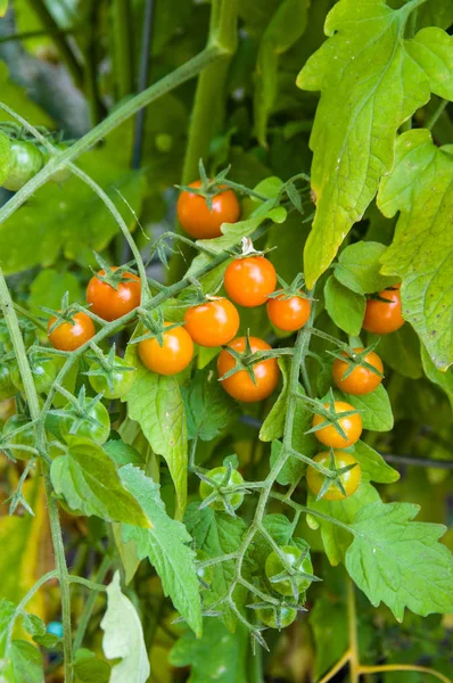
Camera-to-pixel (442, 240) range in centimetres?
Approximately 44.6 centimetres.
Camera-to-cherry tomato @ (243, 378) range in centimetres?
Approximately 46.9 centimetres.
Camera-to-green leaf @ (165, 546) range in centimetres?
Approximately 42.0 centimetres.
